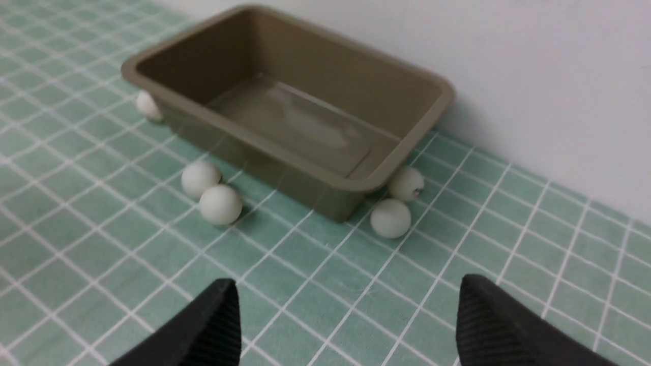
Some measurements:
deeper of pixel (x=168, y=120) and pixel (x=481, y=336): Pixel (x=168, y=120).
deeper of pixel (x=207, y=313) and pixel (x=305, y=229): Pixel (x=305, y=229).
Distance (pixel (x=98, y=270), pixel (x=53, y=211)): 7.3 cm.
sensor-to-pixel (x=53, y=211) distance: 39.0 cm.
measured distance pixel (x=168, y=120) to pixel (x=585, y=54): 38.7 cm.
